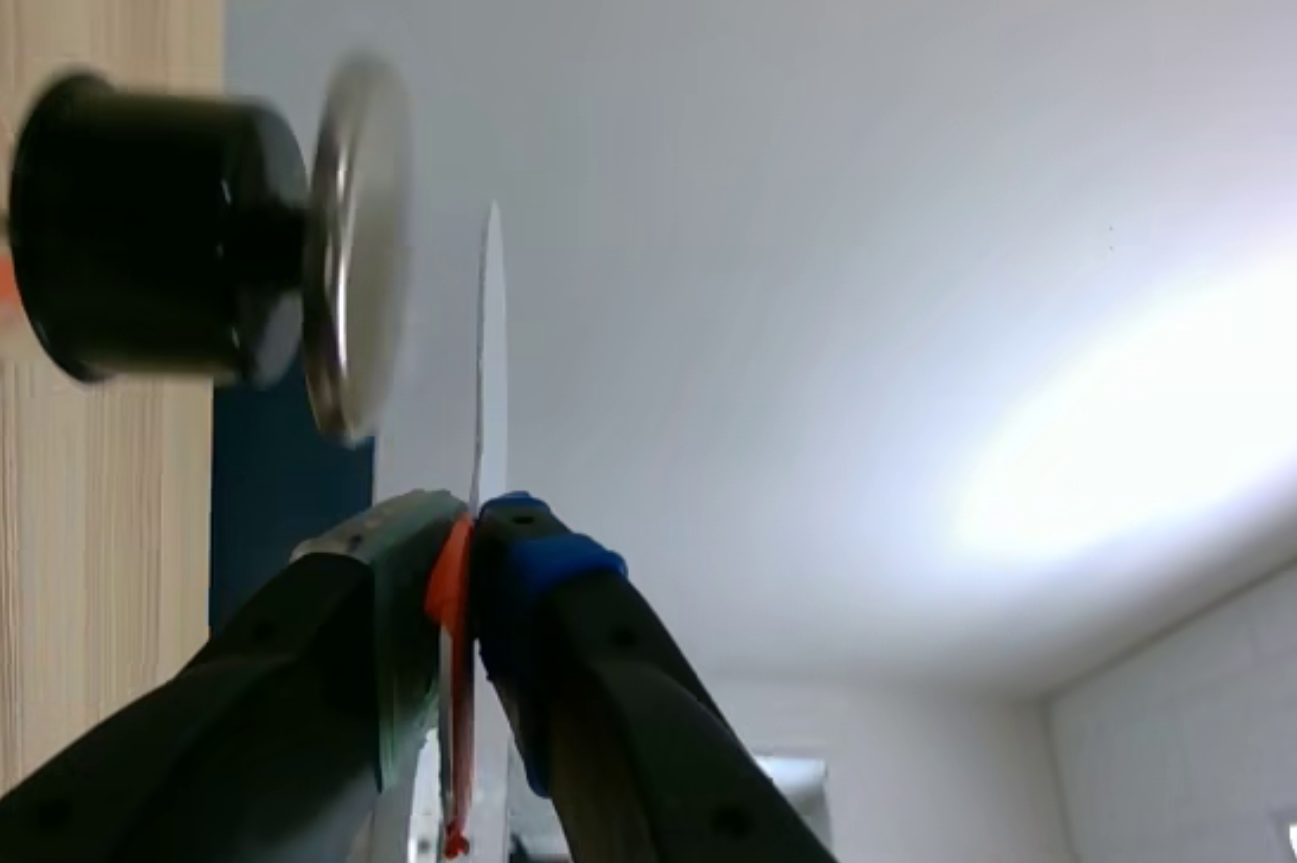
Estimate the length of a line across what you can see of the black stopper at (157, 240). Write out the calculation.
Actual size ≈ 3.3 cm
Edge pixels: (156, 374), (160, 97)
Apparent size = √((160 - 156)² + (374 - 97)²) = 277 px
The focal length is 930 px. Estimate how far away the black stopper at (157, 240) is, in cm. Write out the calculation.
Distance from the camera = focal length · actual size / apparent size = 930 · 3.3 / 277 = 11.1 cm
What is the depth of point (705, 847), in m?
0.064
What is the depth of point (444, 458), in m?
1.734
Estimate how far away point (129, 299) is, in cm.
10.9
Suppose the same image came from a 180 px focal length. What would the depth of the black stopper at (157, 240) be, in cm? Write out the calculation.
Distance from the camera = focal length · actual size / apparent size = 180 · 3.3 / 277 = 2.1 cm
